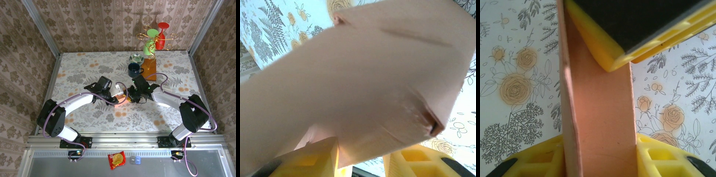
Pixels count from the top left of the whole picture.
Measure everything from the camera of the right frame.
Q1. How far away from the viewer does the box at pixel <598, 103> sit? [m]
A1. around 0.070 m

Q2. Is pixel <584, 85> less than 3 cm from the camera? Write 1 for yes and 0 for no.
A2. 0

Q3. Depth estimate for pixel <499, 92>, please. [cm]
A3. around 17.9 cm

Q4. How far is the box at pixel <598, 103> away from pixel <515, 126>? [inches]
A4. around 5.9 in

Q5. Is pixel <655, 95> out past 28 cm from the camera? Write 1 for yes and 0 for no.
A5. 0

